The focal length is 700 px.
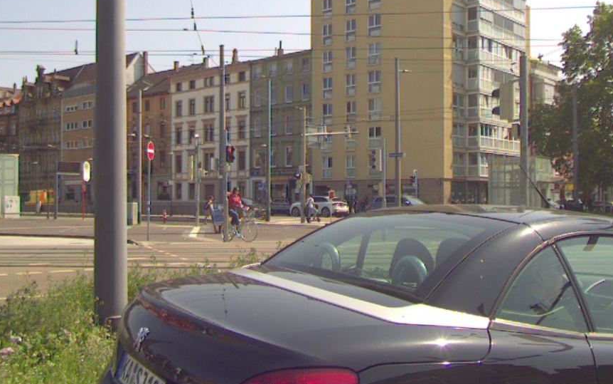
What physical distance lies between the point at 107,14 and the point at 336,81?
68404mm

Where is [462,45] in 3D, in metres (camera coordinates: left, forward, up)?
(-15.10, 69.56, 13.75)

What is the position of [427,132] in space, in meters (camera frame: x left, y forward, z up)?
(-11.22, 66.71, 5.39)

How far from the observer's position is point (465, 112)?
6946 centimetres

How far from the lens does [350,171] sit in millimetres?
72366

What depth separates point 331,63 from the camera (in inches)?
2903

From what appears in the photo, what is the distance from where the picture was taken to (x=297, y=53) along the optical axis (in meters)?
76.9

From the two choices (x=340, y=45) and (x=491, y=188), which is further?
(x=340, y=45)

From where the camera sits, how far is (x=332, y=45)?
242 ft

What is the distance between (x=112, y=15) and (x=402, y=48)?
6448 cm

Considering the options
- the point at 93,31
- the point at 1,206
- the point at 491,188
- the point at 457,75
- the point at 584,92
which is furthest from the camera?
the point at 457,75

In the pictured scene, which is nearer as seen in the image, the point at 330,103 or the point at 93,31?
the point at 93,31

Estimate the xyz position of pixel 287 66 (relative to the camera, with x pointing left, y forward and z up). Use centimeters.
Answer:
(214, 7801, 1341)

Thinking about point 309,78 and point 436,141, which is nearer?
point 436,141

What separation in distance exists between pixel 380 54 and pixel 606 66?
2014 centimetres

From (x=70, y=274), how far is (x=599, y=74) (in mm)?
64987

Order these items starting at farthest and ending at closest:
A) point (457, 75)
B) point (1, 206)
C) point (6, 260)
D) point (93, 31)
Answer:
point (457, 75) > point (1, 206) > point (6, 260) > point (93, 31)

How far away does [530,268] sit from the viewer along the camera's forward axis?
3.00 m

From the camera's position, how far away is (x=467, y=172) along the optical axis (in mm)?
69211

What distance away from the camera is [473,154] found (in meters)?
68.9

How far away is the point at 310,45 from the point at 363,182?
15758 mm

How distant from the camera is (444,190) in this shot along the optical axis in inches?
2630

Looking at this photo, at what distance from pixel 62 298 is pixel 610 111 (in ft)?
218
